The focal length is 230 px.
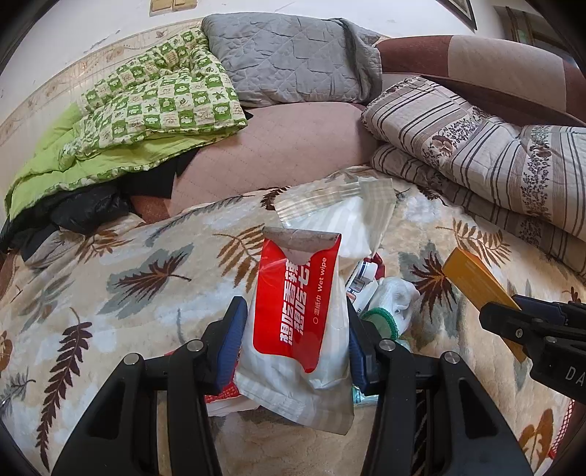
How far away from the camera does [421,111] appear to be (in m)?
0.428

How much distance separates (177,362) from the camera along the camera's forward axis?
0.207 ft

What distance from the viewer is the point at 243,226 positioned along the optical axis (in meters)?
0.368

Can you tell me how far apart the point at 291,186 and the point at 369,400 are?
1.636 feet

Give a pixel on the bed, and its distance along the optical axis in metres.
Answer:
(110, 329), 0.189 metres

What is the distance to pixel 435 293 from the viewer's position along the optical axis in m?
0.225

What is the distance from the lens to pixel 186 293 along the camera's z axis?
0.794ft

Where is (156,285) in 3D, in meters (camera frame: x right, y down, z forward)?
(-0.180, 0.055, 0.257)

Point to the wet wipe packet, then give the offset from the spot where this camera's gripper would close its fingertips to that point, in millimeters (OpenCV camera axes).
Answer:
(293, 304), offset (1, -8, -32)

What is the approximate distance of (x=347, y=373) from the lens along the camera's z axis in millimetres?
83

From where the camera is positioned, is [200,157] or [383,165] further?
[383,165]

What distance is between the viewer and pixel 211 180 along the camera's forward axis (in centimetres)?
47.2

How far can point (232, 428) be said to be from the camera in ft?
0.411

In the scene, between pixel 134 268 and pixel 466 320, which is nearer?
pixel 466 320

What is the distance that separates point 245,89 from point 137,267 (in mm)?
484

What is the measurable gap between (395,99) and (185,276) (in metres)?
0.644

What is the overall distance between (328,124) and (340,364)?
23.85 inches

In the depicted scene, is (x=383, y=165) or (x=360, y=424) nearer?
(x=360, y=424)

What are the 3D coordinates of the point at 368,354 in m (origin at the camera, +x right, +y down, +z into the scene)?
(0.027, 0.040, 0.070)
